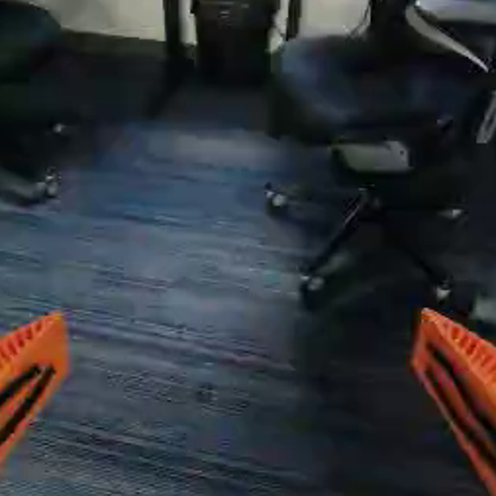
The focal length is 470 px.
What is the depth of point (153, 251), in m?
1.40
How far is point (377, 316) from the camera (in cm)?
125.1
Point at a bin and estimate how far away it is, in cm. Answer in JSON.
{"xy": [234, 28], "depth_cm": 205.0}
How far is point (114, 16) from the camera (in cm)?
241.4
